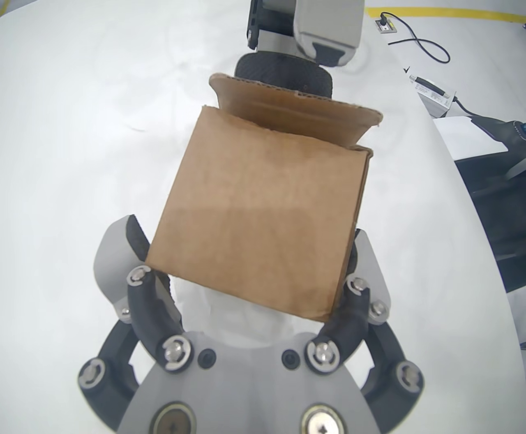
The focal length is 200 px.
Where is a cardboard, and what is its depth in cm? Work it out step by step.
Location: (258, 222)
Endpoints: (179, 168), (356, 219)
Apparent size = sqrt((356 - 179)^2 + (219 - 168)^2) = 184 px
Real size ≈ 8.2 cm
Distance from the camera = focal length * real size / apparent size = 200 * 8.2 / 184 = 8.9 cm
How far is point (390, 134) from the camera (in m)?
0.191
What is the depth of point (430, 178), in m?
0.179
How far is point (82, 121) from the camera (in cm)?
19.5
